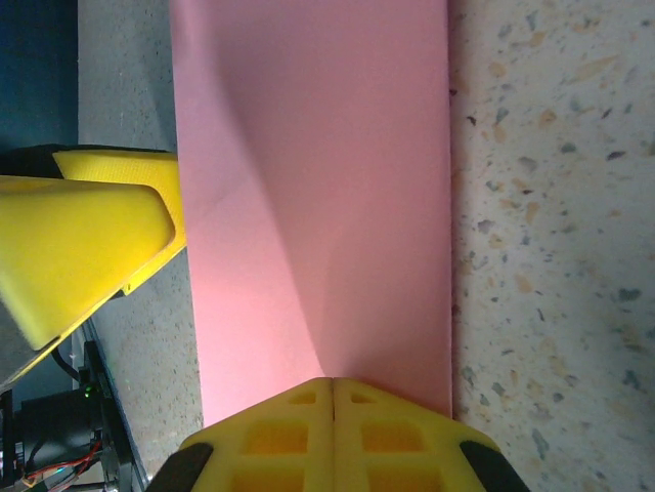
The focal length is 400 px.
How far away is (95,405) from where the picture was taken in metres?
0.370

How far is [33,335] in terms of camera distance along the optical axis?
0.279 feet

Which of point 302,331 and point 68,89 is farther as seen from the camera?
point 68,89

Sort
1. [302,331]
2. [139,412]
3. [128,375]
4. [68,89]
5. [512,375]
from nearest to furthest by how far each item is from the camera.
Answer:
[512,375] < [302,331] < [139,412] < [128,375] < [68,89]

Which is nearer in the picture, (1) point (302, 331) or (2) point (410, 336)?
(2) point (410, 336)

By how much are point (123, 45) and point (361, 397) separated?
32.1cm

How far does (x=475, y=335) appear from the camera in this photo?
0.073 m

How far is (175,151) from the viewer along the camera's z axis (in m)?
0.204

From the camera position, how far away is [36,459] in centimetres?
33.3

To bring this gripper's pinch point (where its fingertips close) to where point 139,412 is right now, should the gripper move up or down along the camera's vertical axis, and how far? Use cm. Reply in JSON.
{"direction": "down", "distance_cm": 8.3}

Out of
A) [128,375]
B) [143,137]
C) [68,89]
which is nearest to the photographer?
[143,137]

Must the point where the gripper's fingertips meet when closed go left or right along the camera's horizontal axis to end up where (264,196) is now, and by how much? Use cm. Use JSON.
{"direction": "left", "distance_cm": 2.0}

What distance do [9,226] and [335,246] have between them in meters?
0.068

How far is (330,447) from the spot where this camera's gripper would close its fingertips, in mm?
31

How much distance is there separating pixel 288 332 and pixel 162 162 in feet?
0.250

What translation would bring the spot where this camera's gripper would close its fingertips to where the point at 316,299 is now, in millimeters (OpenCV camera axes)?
(-5, -22, 9)

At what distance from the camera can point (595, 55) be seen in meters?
0.056

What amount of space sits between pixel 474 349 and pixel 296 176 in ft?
0.198

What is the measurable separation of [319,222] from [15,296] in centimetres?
6.7

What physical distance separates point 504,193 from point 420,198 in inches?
0.64

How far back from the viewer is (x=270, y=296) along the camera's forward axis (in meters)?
0.117

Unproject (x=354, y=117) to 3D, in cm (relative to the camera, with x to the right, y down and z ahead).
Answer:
(0.6, -2.9, 8.9)

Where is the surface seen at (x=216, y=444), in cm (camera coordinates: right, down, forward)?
(-1.8, 3.1, 6.4)

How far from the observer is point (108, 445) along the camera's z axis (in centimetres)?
34.4

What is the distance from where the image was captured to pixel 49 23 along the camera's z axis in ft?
1.557

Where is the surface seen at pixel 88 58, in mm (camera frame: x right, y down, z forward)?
(-259, -206, 427)

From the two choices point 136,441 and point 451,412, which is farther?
point 136,441
